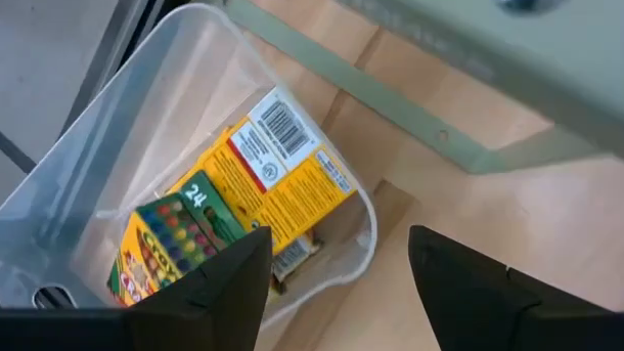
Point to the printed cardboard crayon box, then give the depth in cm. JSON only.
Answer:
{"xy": [278, 182], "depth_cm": 18.1}

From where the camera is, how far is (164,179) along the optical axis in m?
0.247

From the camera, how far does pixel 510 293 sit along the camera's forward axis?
63mm

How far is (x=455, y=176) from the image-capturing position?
188 mm

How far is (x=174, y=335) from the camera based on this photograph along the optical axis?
4.5 centimetres

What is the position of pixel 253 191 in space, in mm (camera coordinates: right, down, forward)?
(-33, 9, 185)

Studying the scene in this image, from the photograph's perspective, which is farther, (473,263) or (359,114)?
(359,114)

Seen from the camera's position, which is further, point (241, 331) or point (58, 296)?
point (58, 296)

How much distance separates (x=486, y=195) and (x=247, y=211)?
0.440ft

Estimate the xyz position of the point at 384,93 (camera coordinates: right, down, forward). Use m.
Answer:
(0.043, -0.049, 0.200)

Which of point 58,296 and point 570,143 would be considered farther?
point 58,296

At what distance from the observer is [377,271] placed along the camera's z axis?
201 mm

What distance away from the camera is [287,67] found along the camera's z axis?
218 millimetres

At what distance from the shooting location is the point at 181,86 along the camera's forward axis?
0.794 ft

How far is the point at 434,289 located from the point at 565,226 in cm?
13.1

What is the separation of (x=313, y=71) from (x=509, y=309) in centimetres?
18.1

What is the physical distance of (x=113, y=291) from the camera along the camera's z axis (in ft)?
0.735

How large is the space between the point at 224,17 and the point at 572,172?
0.232 meters
